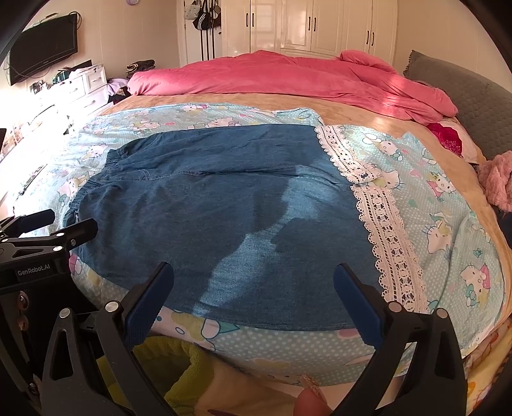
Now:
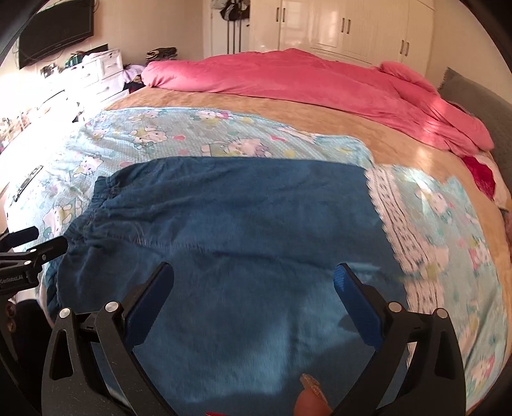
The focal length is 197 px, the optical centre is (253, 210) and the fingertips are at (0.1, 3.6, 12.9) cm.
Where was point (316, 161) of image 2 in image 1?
[272, 124]
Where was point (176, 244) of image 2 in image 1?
[174, 173]
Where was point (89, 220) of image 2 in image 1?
[105, 174]
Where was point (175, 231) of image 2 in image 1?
[173, 169]
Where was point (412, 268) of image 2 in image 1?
[358, 180]
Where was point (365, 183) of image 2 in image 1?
[315, 134]
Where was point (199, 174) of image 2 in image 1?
[188, 138]
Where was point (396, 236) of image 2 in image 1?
[341, 163]
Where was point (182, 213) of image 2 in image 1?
[177, 160]
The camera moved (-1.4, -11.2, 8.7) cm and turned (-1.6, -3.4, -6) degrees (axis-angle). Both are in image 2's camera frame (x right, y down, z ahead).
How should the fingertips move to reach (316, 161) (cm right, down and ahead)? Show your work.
In image 1: (272, 124)
Lens distortion: too large to triangulate
Estimated depth ≈ 30.9 cm
Right of the camera ≈ 10.3 cm
Down from the camera ≈ -8.3 cm
From the fingertips = (right, down, depth) - fingertips = (10.3, -8.3, 30.9) - (0.1, 3.6, 12.9) = (10.2, -11.9, 18.0) cm
Between the fingers? no
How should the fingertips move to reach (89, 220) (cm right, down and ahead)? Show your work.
In image 1: (105, 174)
Lens distortion: too large to triangulate
Estimated depth ≈ 20.0 cm
Right of the camera ≈ -22.6 cm
Down from the camera ≈ 1.4 cm
From the fingertips = (right, down, depth) - fingertips = (-22.6, 1.4, 20.0) - (0.1, 3.6, 12.9) = (-22.7, -2.2, 7.1) cm
Between the fingers? no
